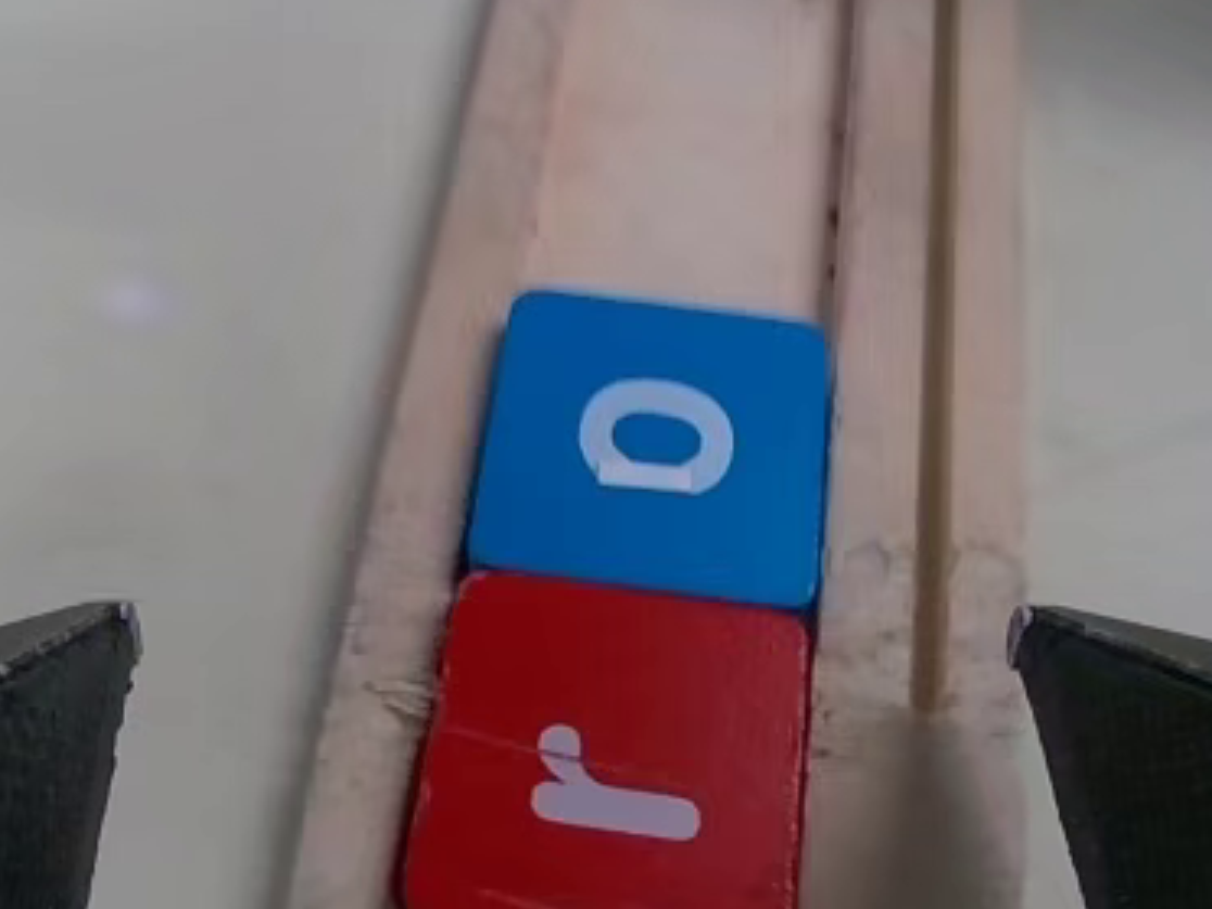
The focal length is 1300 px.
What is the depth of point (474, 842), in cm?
10.0
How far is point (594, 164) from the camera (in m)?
0.138
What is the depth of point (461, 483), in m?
0.119
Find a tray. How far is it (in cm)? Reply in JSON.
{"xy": [721, 60], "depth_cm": 14.6}
